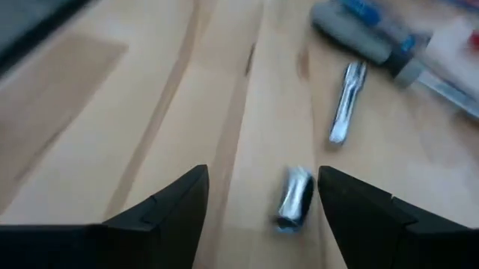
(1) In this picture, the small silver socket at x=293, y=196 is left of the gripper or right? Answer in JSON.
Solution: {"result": "right"}
